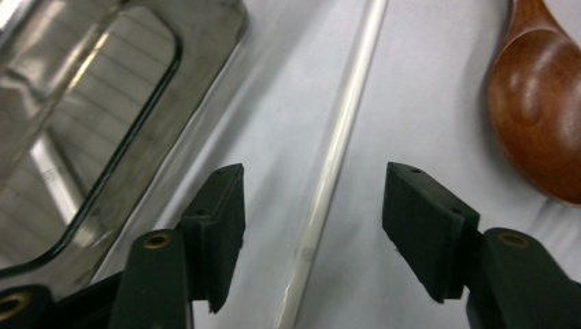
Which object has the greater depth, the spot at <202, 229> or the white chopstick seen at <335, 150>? the white chopstick seen at <335, 150>
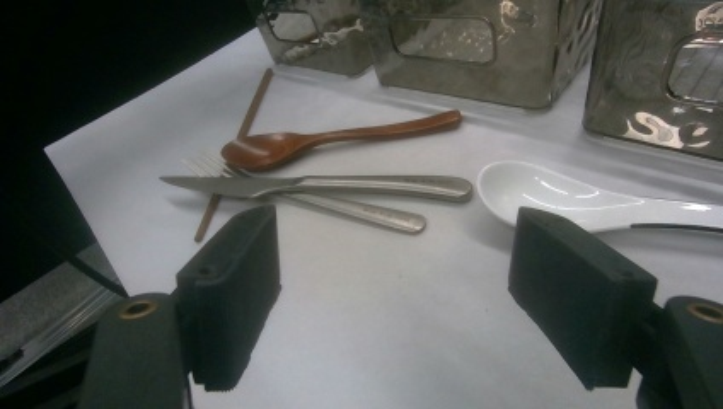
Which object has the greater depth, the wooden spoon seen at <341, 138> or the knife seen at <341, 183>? the wooden spoon
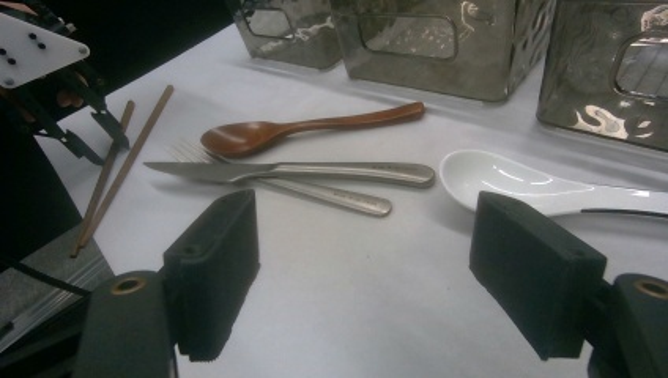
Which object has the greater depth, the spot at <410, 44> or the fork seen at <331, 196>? the spot at <410, 44>
